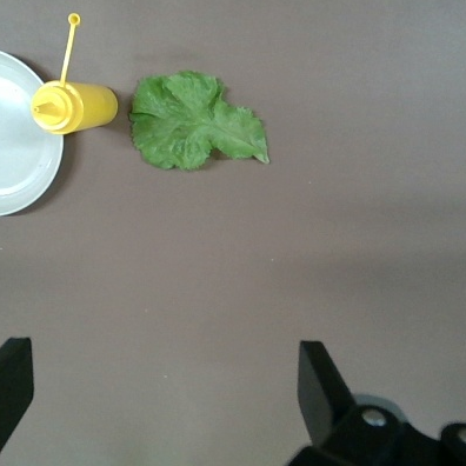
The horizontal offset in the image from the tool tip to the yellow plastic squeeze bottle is 9.9 centimetres to the left.
